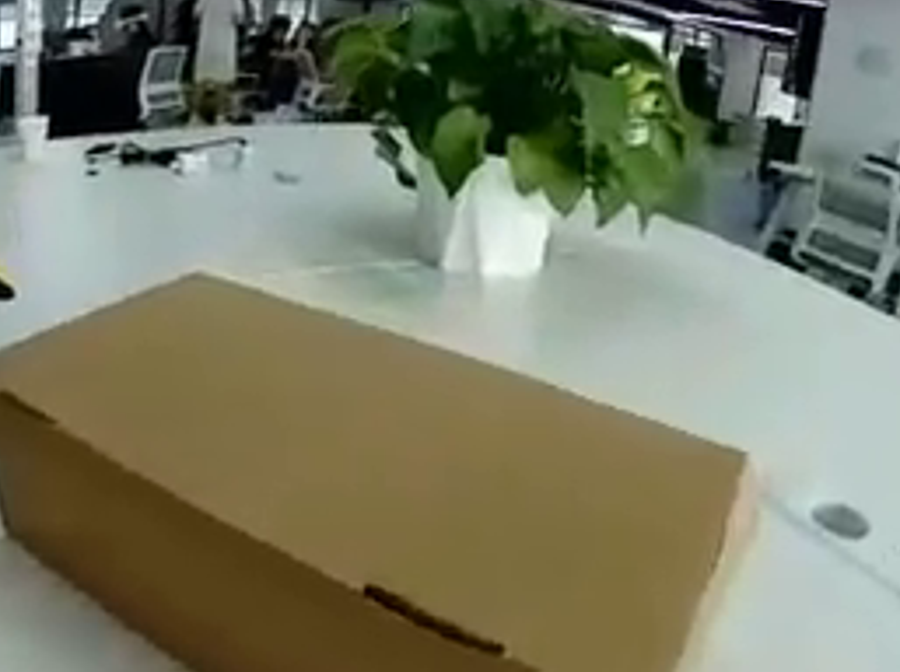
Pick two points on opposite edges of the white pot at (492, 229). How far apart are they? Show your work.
Actual span ≈ 13.9 cm
Edges: (418, 217), (555, 217)
Span in the image = 555 - 418 = 137 px
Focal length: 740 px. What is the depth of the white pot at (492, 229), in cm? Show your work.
Depth = focal length * actual span / span in the image = 740 * 13.9 / 137 = 75.1 cm
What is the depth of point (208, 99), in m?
5.192
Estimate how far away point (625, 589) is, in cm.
19.8
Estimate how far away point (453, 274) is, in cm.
72.6
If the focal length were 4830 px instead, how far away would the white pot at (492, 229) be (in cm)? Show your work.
Depth = focal length * actual span / span in the image = 4830 * 13.9 / 137 = 490.1 cm
